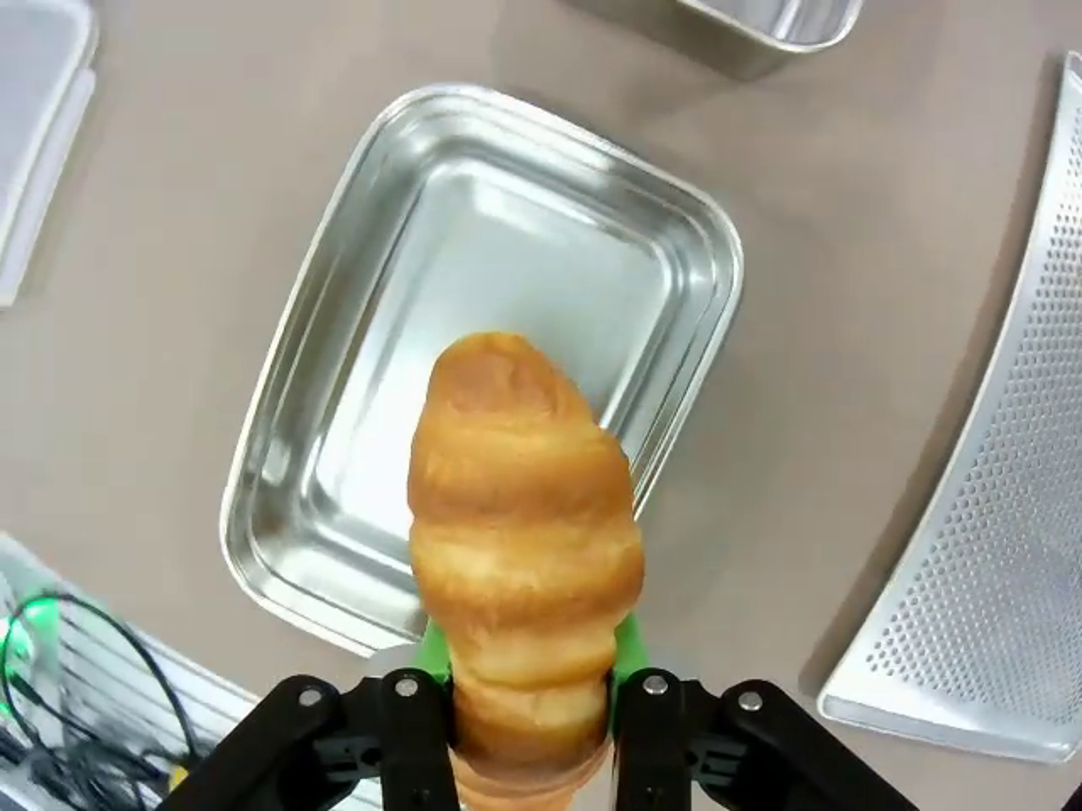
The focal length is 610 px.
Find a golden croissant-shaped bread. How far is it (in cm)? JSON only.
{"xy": [524, 536], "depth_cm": 10.2}
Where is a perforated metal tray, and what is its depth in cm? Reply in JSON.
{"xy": [964, 659], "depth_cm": 27.4}
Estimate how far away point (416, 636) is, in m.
0.217
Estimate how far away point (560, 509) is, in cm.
10.4
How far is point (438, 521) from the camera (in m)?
0.104
